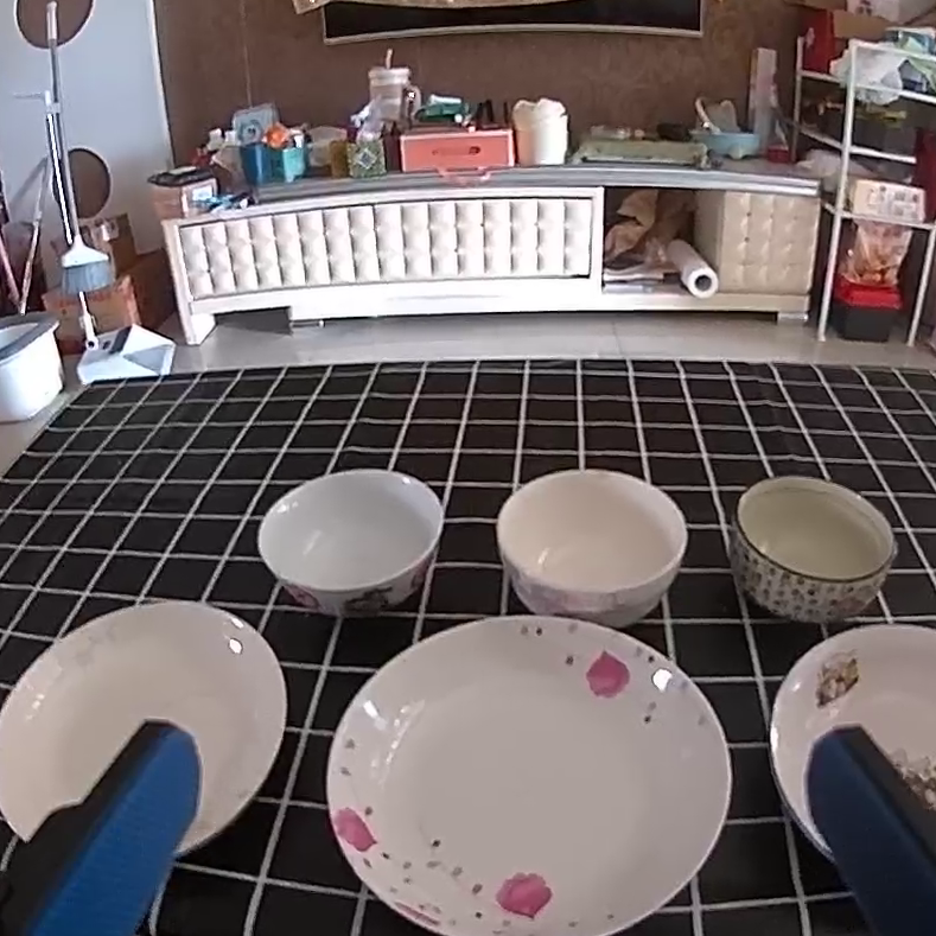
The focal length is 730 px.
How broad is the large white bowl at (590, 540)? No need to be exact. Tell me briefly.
I'd estimate 108 millimetres.
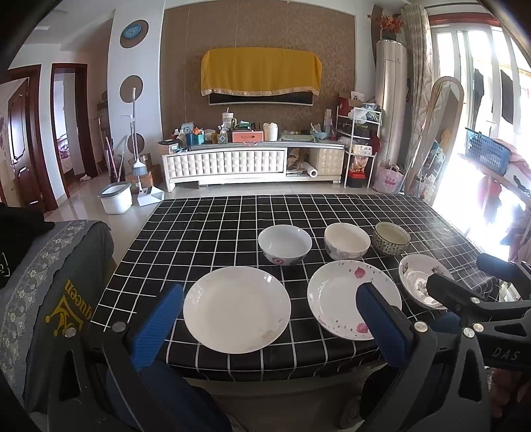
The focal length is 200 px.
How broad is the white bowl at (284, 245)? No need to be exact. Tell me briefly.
I'd estimate 114 millimetres.
